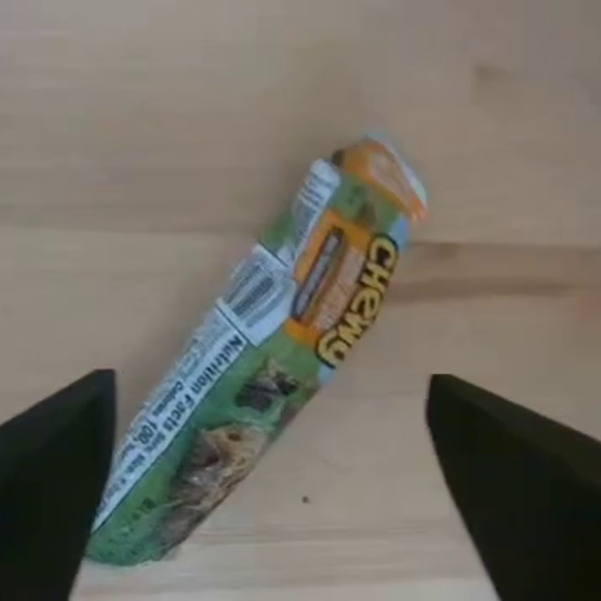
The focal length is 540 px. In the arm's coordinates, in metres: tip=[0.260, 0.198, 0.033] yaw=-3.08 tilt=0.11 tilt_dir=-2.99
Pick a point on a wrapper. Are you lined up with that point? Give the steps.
Wrapper: pixel (289, 318)
Going straight down, the gripper lands at: (259, 335)
Offset right in the picture ≈ 0.007 m
Offset up in the picture ≈ 0.005 m
Picture right, in the arm's axes = (cos(yaw), sin(yaw)) = (cos(-3.08), sin(-3.08)) = (-0.998, -0.062)
Picture up, in the arm's axes = (-sin(yaw), cos(yaw)) = (0.062, -0.998)
Move = offset right × picture right + offset up × picture up = 0.007 × (-0.998, -0.062) + 0.005 × (0.062, -0.998) = (-0.007, -0.005) m
Goal = tip + move = (0.260, 0.198) + (-0.007, -0.005) = (0.253, 0.193) m
Distance to move = √((-0.007)² + (-0.005)²) = 0.009 m
Lined up (within 0.02 m)? 0.009 < 0.02, so yes
